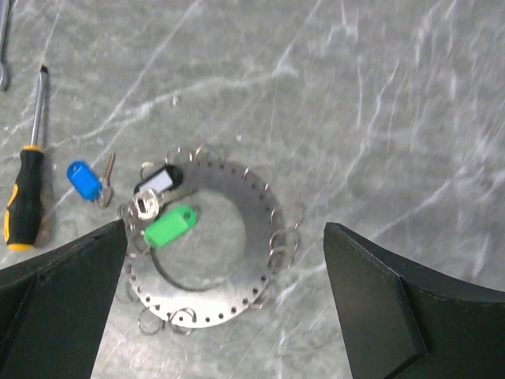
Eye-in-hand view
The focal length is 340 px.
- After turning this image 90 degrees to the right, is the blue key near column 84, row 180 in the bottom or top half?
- top
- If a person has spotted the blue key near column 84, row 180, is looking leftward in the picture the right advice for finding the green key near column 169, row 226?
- no
